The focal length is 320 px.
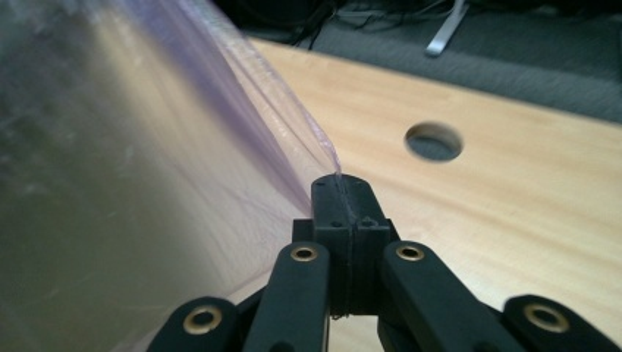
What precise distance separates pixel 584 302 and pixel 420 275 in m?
0.204

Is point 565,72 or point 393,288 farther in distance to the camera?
point 565,72

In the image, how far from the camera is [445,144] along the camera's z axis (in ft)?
0.953

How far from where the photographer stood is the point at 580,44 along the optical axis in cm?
142.7

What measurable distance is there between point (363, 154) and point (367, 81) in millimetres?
106

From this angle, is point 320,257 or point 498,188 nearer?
point 320,257

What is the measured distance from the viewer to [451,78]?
4.425ft

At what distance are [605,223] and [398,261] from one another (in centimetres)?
24.7

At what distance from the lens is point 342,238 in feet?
0.261

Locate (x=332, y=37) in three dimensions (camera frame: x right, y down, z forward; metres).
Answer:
(0.112, -0.706, 1.619)

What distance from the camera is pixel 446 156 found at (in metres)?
0.278

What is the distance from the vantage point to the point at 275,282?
6.1 centimetres

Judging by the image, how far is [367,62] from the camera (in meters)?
1.467

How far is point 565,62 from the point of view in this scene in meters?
1.359

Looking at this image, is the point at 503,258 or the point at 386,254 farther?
the point at 503,258

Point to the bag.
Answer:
[66,213]

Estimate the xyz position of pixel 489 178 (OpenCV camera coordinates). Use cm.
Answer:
(14.4, 0.2, 25.6)

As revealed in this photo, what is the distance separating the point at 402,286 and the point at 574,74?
1706 millimetres
